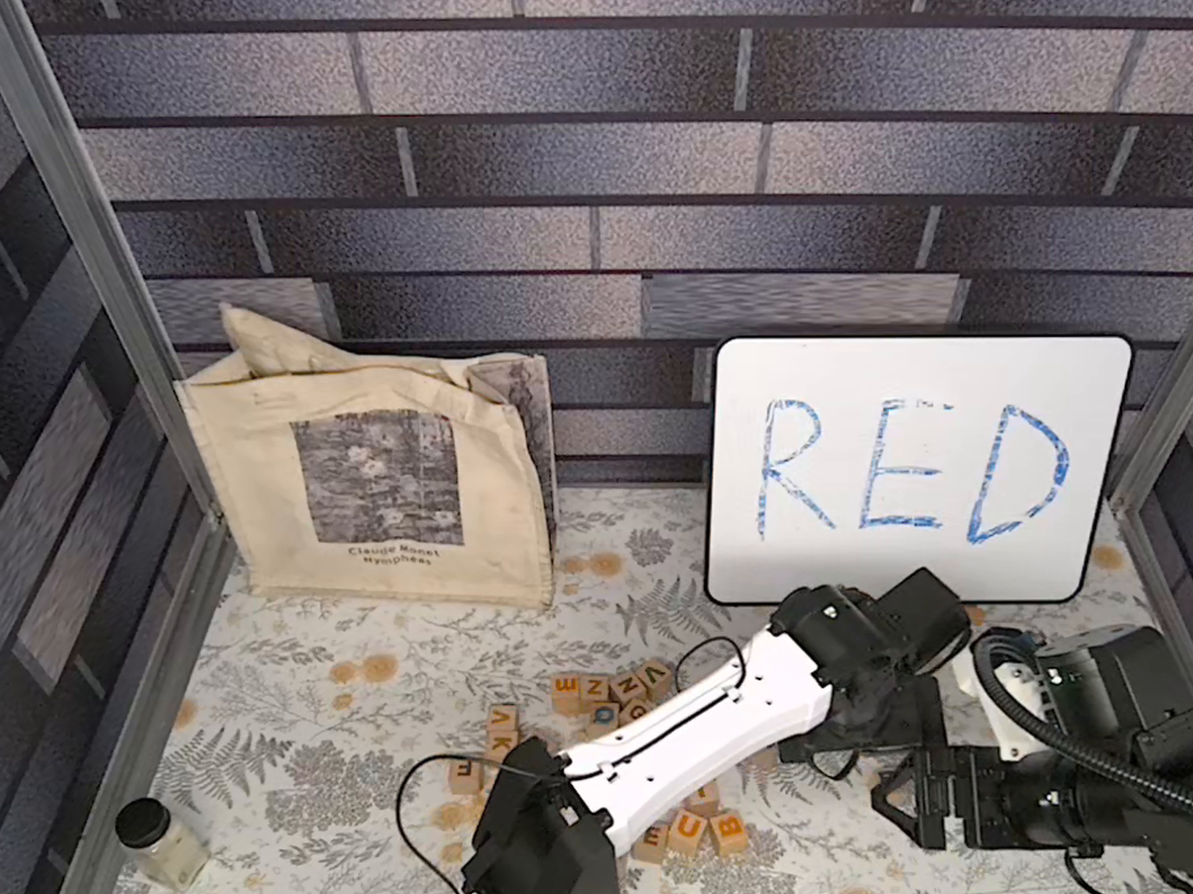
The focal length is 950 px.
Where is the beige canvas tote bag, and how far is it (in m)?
(331, 468), 1.008 m
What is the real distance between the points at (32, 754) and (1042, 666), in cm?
88.0
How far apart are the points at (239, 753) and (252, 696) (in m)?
0.070
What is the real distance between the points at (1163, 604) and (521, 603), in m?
0.796
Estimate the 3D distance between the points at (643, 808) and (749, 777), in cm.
42.6
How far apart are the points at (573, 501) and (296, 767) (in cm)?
47.3
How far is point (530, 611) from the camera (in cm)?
111.2
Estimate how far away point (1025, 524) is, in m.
1.015
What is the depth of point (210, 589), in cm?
115.7
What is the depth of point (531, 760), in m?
0.587
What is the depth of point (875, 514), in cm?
101.1
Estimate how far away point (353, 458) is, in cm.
99.9
